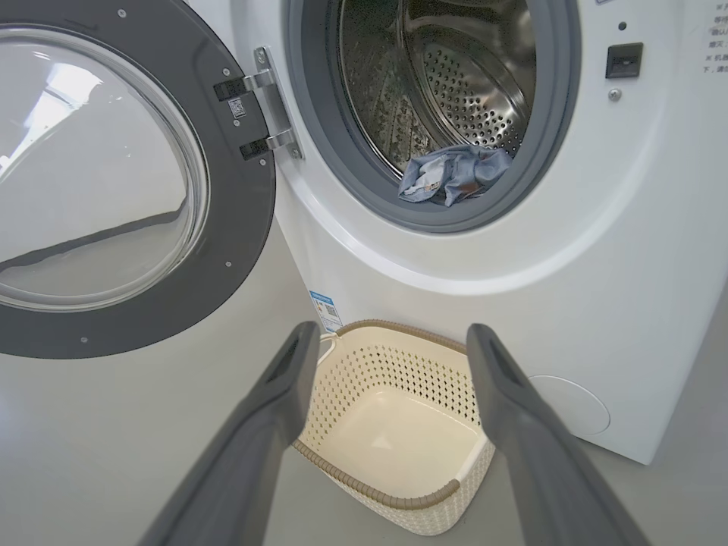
Q: Looking at this photo, what's the depth of the basket seen at (x=393, y=428)? (in centimetres) Spell it out.
A: fifty-seven centimetres
Q: The clothes seen at (x=455, y=174) farther than the washing machine seen at (x=640, y=227) by? (in centimetres) Spell it out.
A: eighteen centimetres
Q: please estimate depth for the spot at (x=608, y=299)
(in centimetres) Spell it out.
A: thirty-two centimetres
Q: The spot at (x=243, y=237) — depth? (in centimetres) Spell it out.
A: fifty-two centimetres
Q: Find the distance between the spot at (x=684, y=40) and the camera. (in centimetres) Spell it out.
A: twenty centimetres
Q: Tell me which of the spot at (x=1, y=460) and the spot at (x=223, y=192) sits nearer to the lens.
A: the spot at (x=223, y=192)
